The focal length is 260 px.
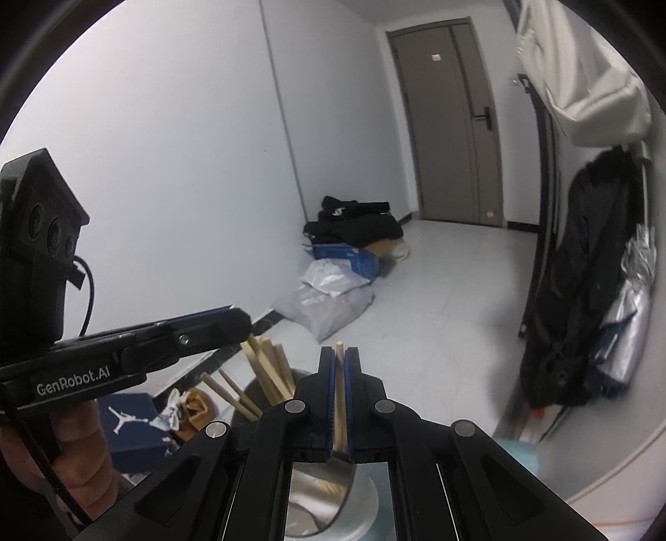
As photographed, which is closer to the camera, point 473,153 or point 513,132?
point 513,132

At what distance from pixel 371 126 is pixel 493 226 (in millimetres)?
1375

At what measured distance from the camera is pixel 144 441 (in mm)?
522

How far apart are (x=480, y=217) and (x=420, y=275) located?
114.5 cm

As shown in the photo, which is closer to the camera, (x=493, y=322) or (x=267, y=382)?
(x=267, y=382)

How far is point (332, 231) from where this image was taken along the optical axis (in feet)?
4.021

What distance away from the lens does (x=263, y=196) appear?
1.119 m

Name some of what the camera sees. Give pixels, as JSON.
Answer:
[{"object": "blue shoe box", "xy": [133, 429]}, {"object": "single wooden chopstick", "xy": [340, 400]}]

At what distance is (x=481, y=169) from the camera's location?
70.69 inches

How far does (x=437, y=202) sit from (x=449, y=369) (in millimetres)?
1872

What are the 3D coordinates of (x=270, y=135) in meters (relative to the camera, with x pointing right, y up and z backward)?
(-0.341, 0.747, -1.057)

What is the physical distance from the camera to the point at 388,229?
1.404 meters

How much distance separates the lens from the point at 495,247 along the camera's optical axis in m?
1.628

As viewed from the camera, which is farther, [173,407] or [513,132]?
[513,132]

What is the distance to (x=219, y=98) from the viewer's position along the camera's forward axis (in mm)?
792

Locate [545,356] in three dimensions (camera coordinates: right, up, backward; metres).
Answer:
(0.318, -0.105, -0.294)

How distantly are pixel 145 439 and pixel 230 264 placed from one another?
0.800 metres

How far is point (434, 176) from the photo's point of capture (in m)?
2.114
